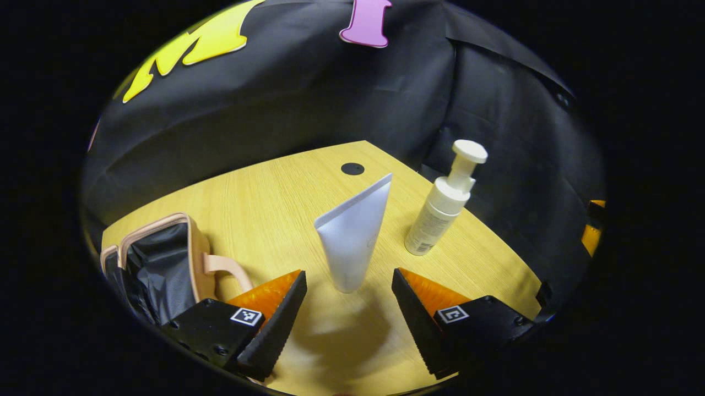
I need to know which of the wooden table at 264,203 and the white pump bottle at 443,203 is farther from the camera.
the wooden table

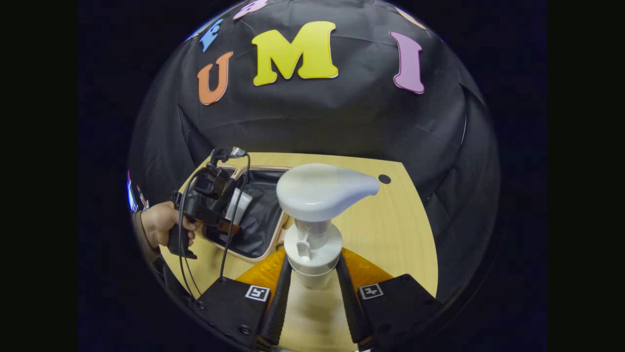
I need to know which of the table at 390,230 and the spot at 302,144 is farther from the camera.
the spot at 302,144

